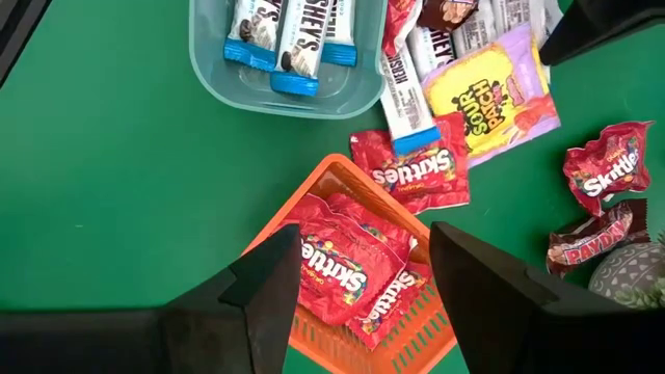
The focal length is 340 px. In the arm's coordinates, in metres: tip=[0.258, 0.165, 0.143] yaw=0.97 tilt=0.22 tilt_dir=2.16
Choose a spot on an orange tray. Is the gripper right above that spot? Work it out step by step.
Orange tray: pixel (419, 342)
Where the gripper would land: (330, 183)
Gap right in the image ≈ 0.064 m
Gap up in the image ≈ -0.115 m
Image right, in the arm's axes = (cos(yaw), sin(yaw)) = (cos(0.97), sin(0.97)) = (0.565, 0.825)
Image up, in the arm's axes = (-sin(yaw), cos(yaw)) = (-0.825, 0.565)
Move = gap right · image right + gap up · image up = 0.064 · (0.565, 0.825) + (-0.115) · (-0.825, 0.565) = (0.131, -0.012) m
New position = tip + move = (0.258, 0.165) + (0.131, -0.012) = (0.389, 0.153) m
Distance to move = √(0.131² + (-0.012)²) = 0.132 m
Lined up (within 0.02 m)? 0.132 ≥ 0.02, so no
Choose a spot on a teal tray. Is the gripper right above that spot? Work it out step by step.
Teal tray: pixel (236, 83)
Where the gripper would land: (330, 183)
Gap right in the image ≈ -0.061 m
Gap up in the image ≈ 0.066 m
Image right, in the arm's axes = (cos(yaw), sin(yaw)) = (cos(0.97), sin(0.97)) = (0.565, 0.825)
Image up, in the arm's axes = (-sin(yaw), cos(yaw)) = (-0.825, 0.565)
Move = gap right · image right + gap up · image up = -0.061 · (0.565, 0.825) + 0.066 · (-0.825, 0.565) = (-0.089, -0.013) m
New position = tip + move = (0.258, 0.165) + (-0.089, -0.013) = (0.169, 0.152) m
Distance to move = √((-0.089)² + (-0.013)²) = 0.090 m
Lined up (within 0.02 m)? 0.090 ≥ 0.02, so no
